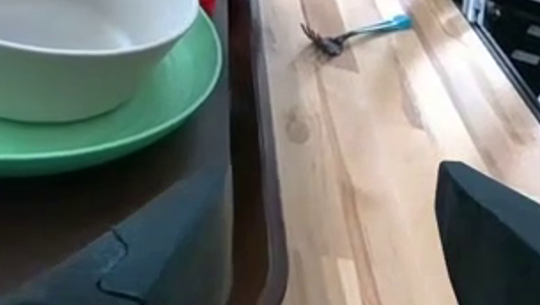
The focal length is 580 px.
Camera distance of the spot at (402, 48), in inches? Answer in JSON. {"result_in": 22.8}
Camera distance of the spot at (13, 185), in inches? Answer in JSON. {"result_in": 11.5}
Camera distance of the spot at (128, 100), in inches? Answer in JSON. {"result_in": 13.7}
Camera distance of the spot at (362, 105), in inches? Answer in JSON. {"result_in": 18.1}
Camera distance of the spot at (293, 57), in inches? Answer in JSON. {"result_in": 19.2}
